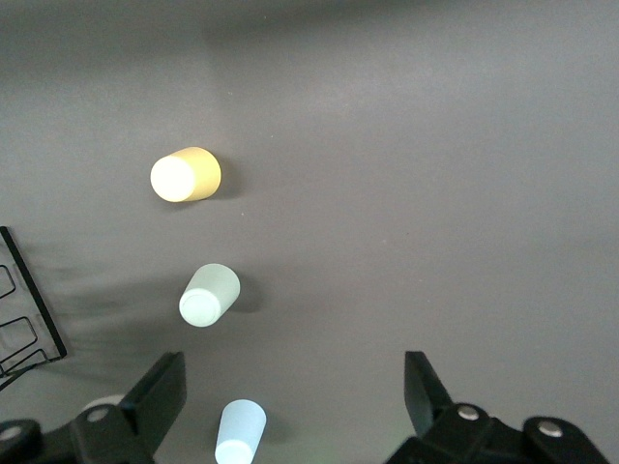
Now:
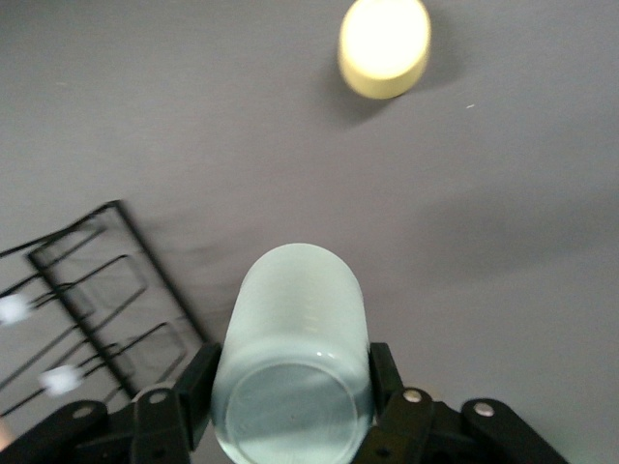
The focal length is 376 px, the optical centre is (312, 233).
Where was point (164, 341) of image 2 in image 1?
[22, 330]
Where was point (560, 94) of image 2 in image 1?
[293, 218]
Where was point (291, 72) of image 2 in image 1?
[138, 171]
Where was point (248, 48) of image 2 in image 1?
[112, 152]
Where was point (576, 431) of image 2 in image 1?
[299, 424]
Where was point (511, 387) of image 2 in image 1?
[260, 390]
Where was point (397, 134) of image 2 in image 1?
[199, 222]
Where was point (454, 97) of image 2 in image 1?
[234, 207]
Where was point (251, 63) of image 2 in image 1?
[113, 161]
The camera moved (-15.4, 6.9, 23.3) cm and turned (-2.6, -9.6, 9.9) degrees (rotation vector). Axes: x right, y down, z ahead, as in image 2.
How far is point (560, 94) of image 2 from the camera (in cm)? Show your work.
Match in image 1: (293, 218)
Lens distortion: small
With the camera's turn undone = (293, 218) rotated by (2.6, 9.6, -9.9) degrees = (352, 199)
Parallax in x = 352 - 560 = -208 px
Pixels from centre = 352 - 312 = 40 px
Depth = (focal length * move right - pixels from centre * move ahead) / parallax = (376 * (-15.4) - 40 * 23.3) / (-208) = (-5790.4 - 932) / (-208) = -6722.4 / (-208) = 32.3 cm
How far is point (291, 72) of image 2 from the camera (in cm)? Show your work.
Match in image 1: (138, 171)
Lens distortion: small
With the camera's turn undone = (138, 171) rotated by (2.6, 9.6, -9.9) degrees = (200, 182)
Parallax in y = 182 - 72 = 110 px
Pixels from centre = 182 - 233 = -51 px
Depth = (focal length * move down - pixels from centre * move ahead) / parallax = (376 * 6.9 - (-51) * 23.3) / 110 = (2594.4 - (-1188.3)) / 110 = 3782.7 / 110 = 34.4 cm
